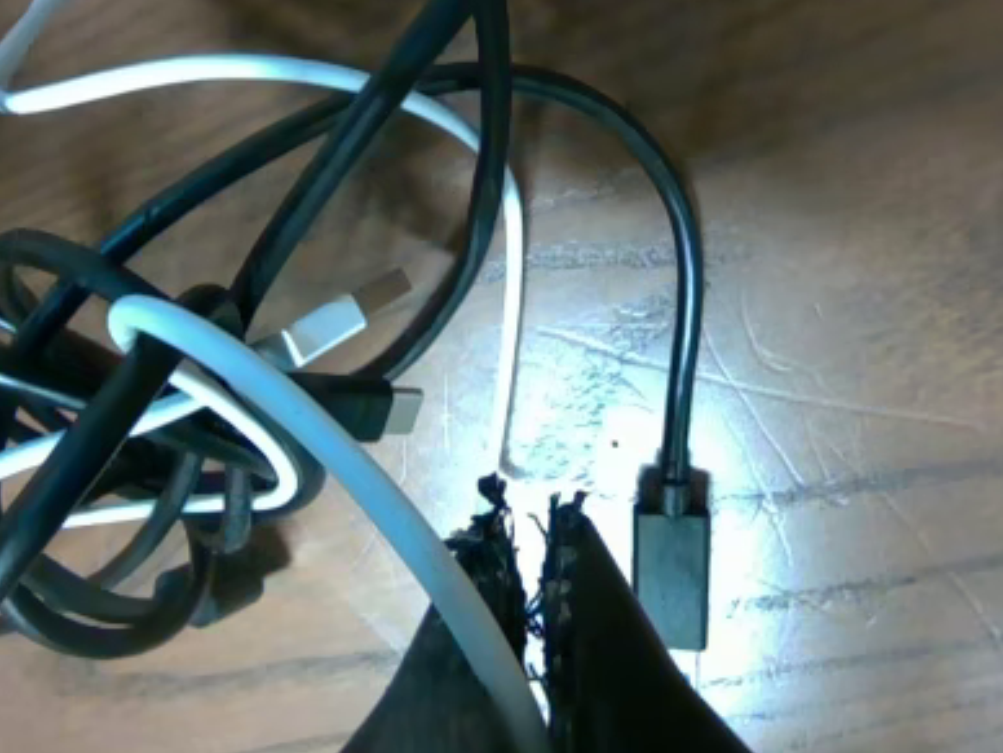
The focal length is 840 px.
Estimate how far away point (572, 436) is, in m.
0.168
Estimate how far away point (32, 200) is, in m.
0.178
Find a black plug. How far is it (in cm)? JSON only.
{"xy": [673, 503], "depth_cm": 16.5}
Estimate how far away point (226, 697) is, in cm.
20.1
